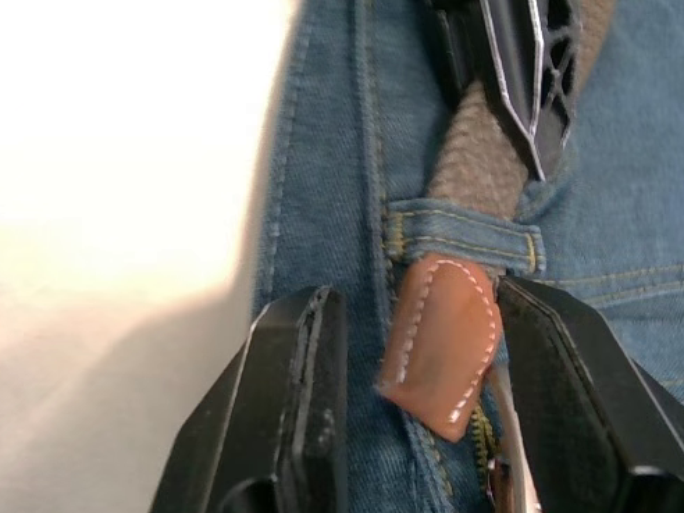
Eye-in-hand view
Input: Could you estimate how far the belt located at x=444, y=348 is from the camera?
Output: 97 millimeters
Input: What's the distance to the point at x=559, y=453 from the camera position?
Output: 69 millimeters
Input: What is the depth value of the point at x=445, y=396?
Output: 95 millimeters
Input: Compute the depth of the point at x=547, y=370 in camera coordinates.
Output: 73 millimeters
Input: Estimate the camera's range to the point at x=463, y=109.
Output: 122 millimeters
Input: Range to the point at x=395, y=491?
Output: 100 millimeters
